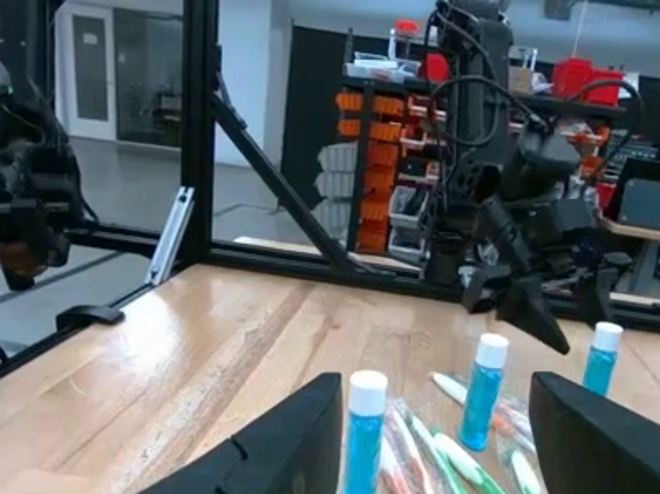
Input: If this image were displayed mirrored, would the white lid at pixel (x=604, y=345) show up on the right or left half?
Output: left
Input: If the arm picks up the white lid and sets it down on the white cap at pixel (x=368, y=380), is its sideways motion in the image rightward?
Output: no
